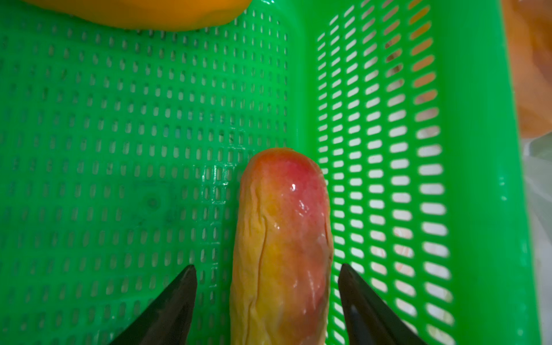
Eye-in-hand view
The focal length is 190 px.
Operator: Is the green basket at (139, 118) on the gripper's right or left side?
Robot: left
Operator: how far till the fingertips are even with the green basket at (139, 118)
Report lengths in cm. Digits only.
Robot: 5.6
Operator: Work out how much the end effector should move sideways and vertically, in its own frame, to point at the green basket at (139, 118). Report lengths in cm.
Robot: left 8.0; up 5.9
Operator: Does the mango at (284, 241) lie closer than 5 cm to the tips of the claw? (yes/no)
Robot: Yes
